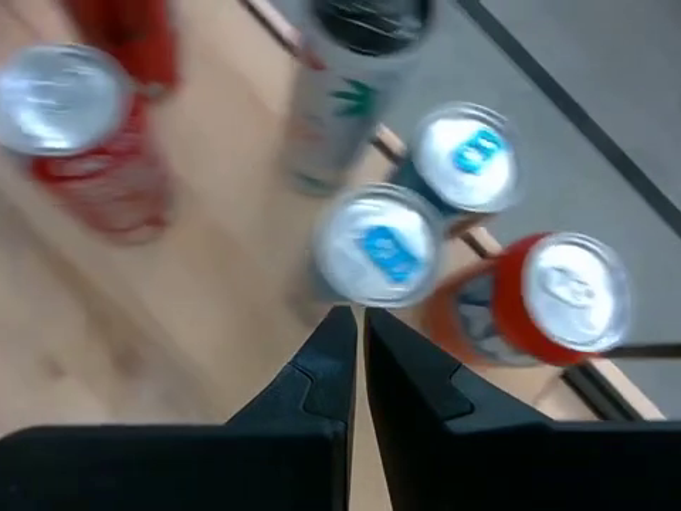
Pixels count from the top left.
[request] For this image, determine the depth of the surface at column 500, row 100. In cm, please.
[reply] 147.7 cm
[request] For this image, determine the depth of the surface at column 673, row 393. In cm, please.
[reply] 134.2 cm
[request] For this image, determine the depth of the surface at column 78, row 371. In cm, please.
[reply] 31.3 cm
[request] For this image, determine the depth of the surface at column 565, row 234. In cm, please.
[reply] 21.7 cm
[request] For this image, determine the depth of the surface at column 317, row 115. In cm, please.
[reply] 22.8 cm
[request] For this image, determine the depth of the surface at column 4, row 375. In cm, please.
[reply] 30.4 cm
